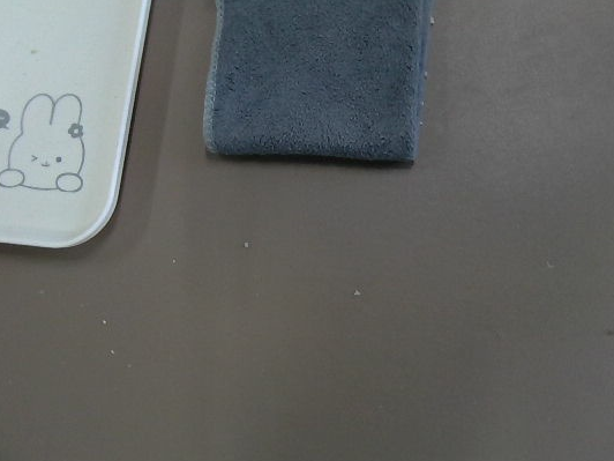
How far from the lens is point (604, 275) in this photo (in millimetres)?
269

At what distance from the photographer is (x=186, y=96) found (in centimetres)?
33.6

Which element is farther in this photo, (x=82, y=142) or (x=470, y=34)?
(x=82, y=142)

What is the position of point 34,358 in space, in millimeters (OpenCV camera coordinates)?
(-164, 77, 326)

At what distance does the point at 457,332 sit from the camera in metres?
0.278

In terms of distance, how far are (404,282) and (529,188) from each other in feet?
0.275

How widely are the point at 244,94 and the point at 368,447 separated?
0.689 ft

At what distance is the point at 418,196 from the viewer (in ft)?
0.968

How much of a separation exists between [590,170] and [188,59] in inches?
9.62

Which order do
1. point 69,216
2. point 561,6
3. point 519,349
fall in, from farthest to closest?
point 69,216, point 561,6, point 519,349

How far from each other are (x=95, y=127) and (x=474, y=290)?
0.251 meters

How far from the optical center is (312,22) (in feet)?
1.042

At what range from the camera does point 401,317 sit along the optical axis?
0.938 ft

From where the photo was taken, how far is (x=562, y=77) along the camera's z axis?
0.953ft

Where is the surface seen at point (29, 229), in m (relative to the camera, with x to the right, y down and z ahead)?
(-0.173, -0.001, 0.339)

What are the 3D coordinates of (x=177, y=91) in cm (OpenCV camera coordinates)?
(-8.0, -8.6, 33.8)

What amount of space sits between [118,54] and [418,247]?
0.742 ft

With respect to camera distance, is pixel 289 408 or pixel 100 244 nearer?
pixel 289 408

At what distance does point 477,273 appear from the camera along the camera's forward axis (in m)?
0.282

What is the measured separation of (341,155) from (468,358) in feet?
0.426

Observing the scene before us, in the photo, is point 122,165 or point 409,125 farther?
point 122,165

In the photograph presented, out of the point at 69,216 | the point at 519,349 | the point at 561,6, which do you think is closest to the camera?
the point at 519,349

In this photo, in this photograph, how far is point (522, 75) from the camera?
295mm
